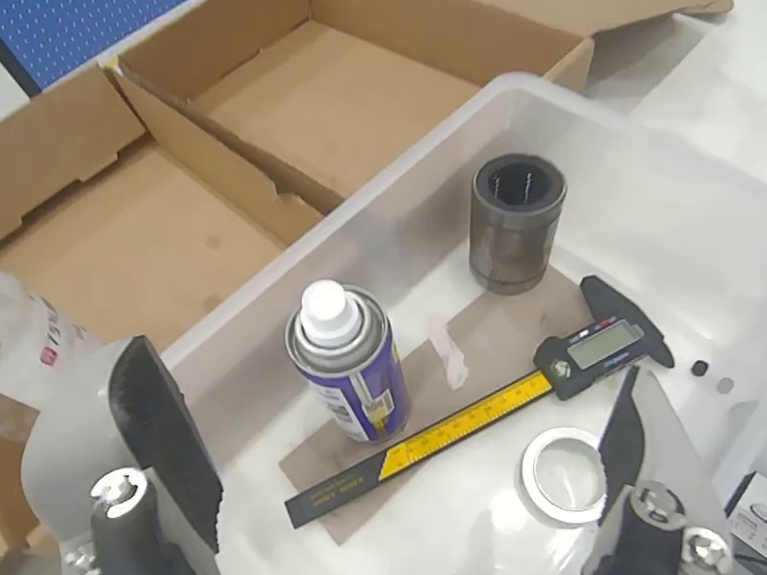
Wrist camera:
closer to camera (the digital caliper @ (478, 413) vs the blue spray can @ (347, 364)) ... the blue spray can
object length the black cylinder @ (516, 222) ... 0.082 meters
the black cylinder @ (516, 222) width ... 0.049 meters
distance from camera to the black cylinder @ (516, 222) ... 0.245 meters
